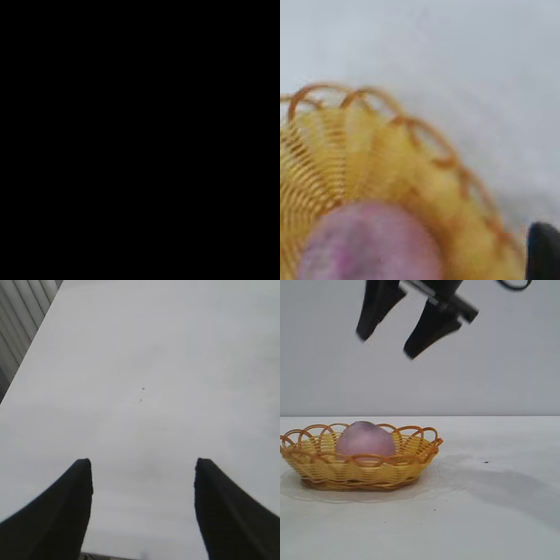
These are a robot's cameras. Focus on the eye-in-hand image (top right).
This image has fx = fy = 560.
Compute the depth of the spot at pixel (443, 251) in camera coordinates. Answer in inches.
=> around 10.0 inches
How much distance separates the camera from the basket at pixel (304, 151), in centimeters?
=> around 26.1 centimeters
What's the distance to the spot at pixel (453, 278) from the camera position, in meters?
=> around 0.253 meters
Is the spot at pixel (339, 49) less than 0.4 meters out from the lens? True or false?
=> true
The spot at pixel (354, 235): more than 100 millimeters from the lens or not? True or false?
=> true
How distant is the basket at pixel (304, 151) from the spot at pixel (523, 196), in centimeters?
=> around 10.5 centimeters
